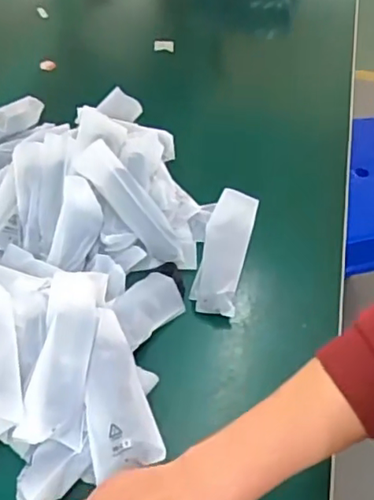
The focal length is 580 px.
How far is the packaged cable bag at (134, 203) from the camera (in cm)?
62.7
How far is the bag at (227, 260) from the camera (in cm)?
64.1
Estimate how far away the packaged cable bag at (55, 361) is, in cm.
51.8
